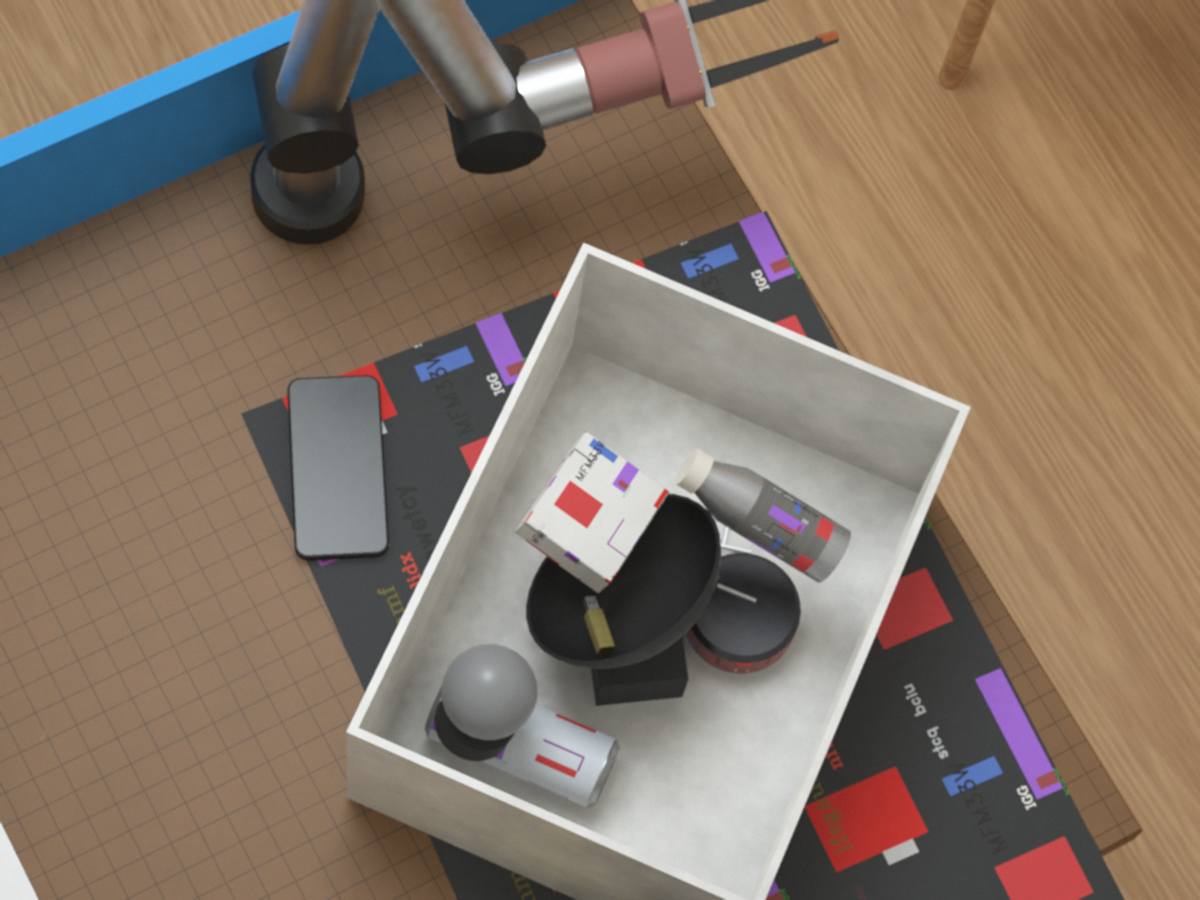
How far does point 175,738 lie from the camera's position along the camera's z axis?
217.3cm

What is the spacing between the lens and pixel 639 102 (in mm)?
2393

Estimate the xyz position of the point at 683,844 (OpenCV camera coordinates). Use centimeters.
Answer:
(6.0, 28.5, 216.9)

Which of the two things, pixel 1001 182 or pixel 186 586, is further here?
pixel 1001 182

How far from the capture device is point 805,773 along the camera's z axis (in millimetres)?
2092

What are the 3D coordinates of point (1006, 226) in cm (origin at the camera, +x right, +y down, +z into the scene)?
(43.3, -23.8, 319.8)

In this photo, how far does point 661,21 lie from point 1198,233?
3.886 feet

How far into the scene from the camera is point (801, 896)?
7.101 feet

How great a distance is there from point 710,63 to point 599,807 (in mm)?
1271

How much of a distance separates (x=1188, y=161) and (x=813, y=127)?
409 mm

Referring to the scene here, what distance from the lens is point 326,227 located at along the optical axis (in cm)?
230.0

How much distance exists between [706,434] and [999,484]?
866 mm

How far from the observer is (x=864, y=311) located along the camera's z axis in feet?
10.33

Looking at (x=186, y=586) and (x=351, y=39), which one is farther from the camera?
(x=186, y=586)

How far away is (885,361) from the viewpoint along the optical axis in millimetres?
3129

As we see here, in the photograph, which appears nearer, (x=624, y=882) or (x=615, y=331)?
(x=624, y=882)

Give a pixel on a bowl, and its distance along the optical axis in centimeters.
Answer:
(636, 593), 216.9 centimeters

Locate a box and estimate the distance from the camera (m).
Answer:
(592, 512), 2.124 m

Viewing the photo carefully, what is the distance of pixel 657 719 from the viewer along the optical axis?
2.20 metres
